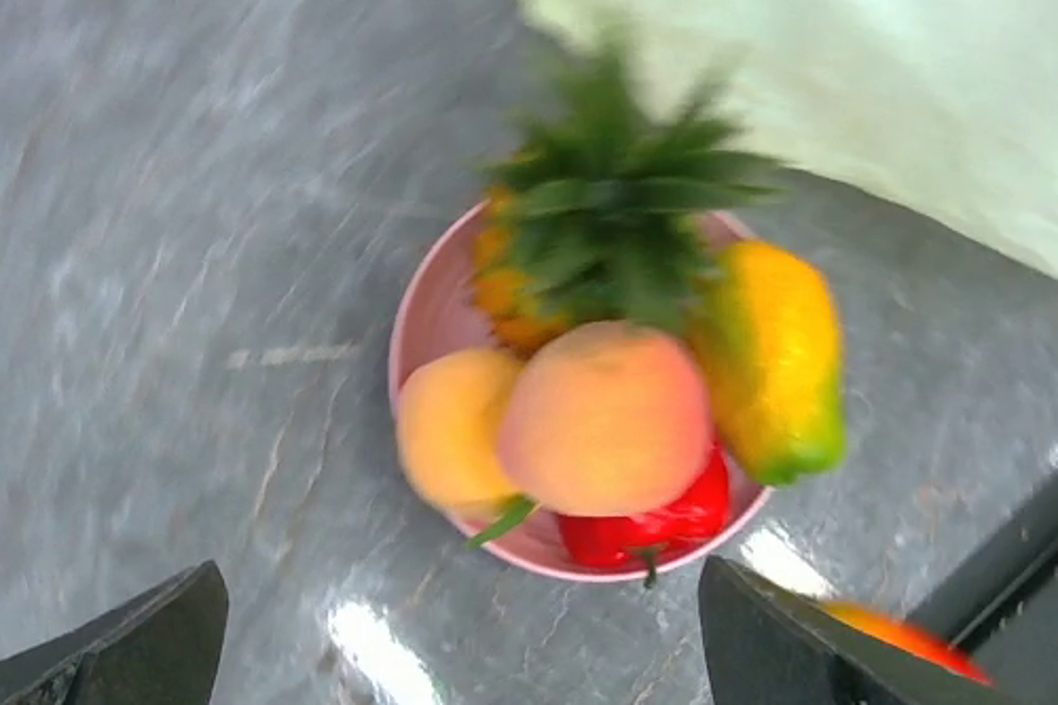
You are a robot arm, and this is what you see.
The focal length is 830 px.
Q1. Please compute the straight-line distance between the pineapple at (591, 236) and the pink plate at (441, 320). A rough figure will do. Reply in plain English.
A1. About 6 in.

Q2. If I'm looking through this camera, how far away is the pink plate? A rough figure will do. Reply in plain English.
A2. Estimated at 16 in.

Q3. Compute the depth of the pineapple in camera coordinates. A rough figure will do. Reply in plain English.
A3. 11 in from the camera.

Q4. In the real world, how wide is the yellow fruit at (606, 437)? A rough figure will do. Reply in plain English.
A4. Just about 3 in.

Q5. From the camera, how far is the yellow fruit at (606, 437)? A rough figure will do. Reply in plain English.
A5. Roughly 11 in from the viewpoint.

